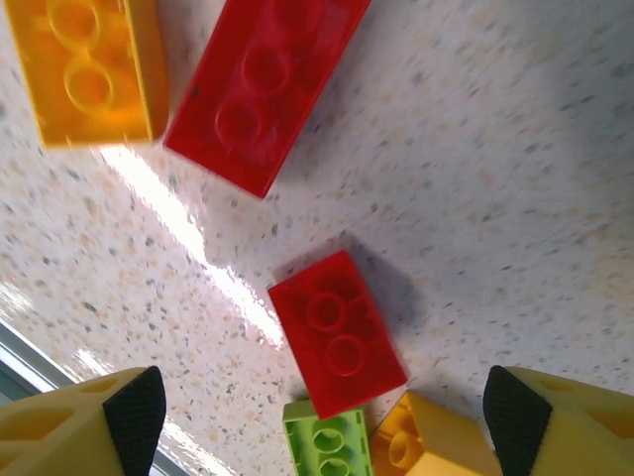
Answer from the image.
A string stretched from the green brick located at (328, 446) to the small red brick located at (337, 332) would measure 59 millimeters.
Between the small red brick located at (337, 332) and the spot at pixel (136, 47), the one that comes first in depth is the spot at pixel (136, 47).
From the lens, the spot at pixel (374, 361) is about 125 millimeters away.
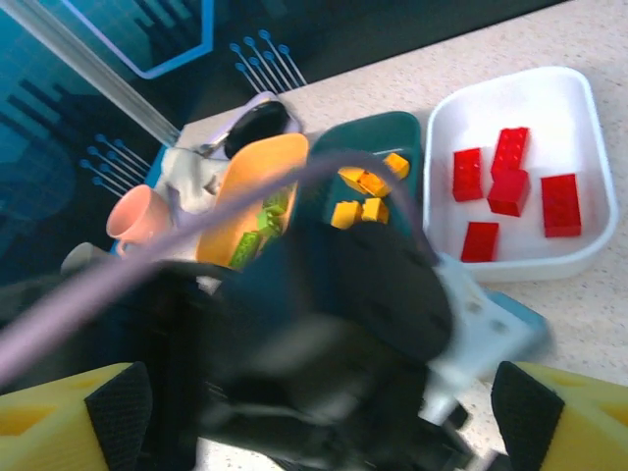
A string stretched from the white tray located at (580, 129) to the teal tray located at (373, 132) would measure 246 millimeters.
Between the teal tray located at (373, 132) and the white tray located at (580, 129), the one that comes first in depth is the white tray.
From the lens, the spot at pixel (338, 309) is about 105 millimeters away.
